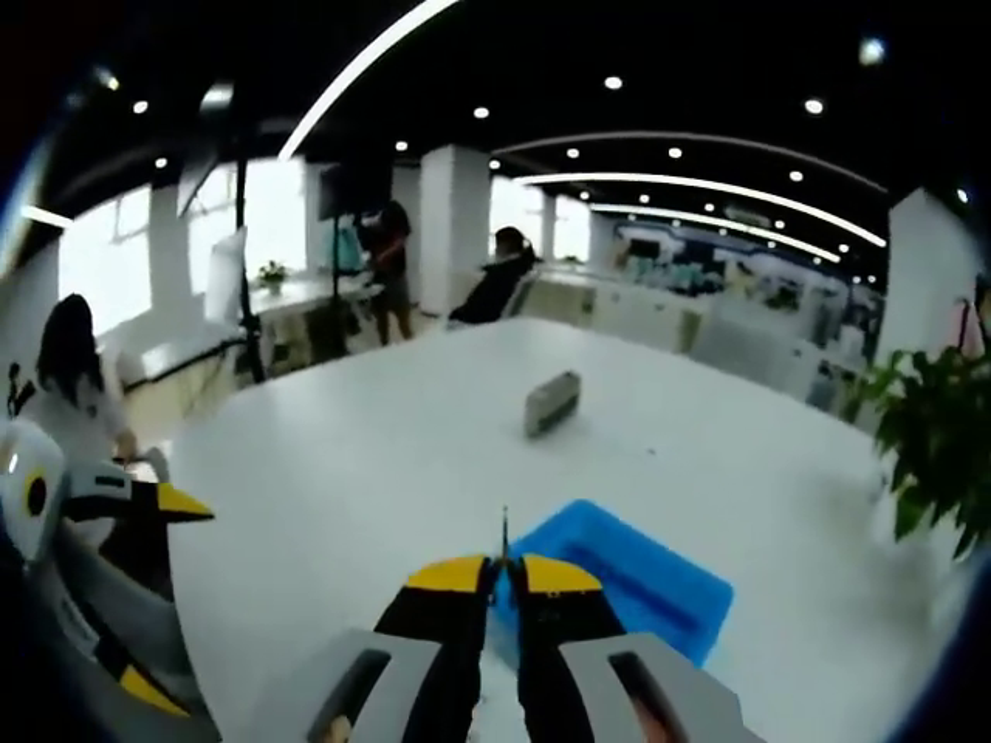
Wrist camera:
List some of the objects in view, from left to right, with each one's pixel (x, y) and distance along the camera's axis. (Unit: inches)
- black tripod stand: [250, 322]; 25.2 in
- small potted plant: [273, 274]; 89.8 in
- white office desk: [299, 294]; 80.4 in
- blue plastic tray: [648, 585]; 9.1 in

